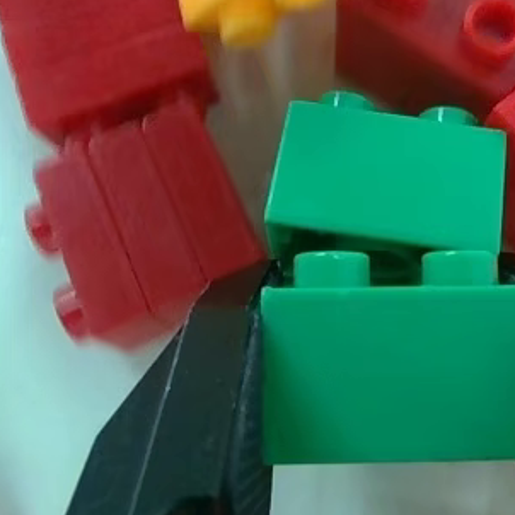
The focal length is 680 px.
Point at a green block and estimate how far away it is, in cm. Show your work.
Pixel: (425, 372)
Endpoints: (402, 287), (405, 461)
Apparent size = √((405 − 402)² + (461 − 287)²) = 174 px
Actual size ≈ 1.9 cm
Depth = focal length × actual size ÷ apparent size = 680 × 1.9 ÷ 174 = 7.4 cm
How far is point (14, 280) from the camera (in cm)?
11.0
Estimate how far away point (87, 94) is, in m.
0.100
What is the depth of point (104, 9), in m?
0.103
